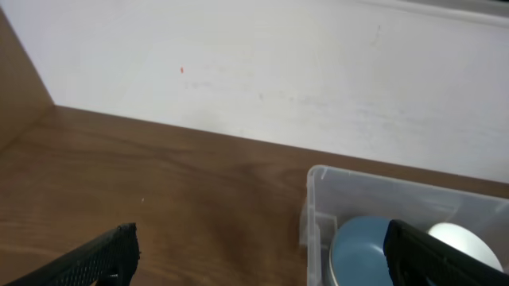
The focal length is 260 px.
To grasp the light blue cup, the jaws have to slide right.
